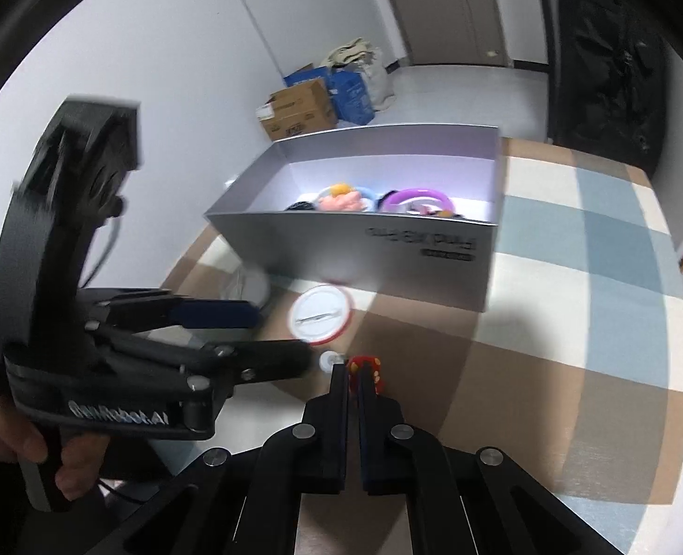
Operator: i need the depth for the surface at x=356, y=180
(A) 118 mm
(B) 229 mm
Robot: B
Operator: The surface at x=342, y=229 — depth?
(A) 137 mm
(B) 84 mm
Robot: A
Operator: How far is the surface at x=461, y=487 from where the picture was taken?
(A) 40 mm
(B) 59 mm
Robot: B
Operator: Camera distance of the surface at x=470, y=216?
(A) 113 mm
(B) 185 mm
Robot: B
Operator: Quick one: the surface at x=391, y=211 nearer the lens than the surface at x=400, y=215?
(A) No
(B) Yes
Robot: A
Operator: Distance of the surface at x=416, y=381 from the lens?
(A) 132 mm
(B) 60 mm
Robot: A
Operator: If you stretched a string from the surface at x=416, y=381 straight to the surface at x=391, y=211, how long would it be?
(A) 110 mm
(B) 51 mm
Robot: A
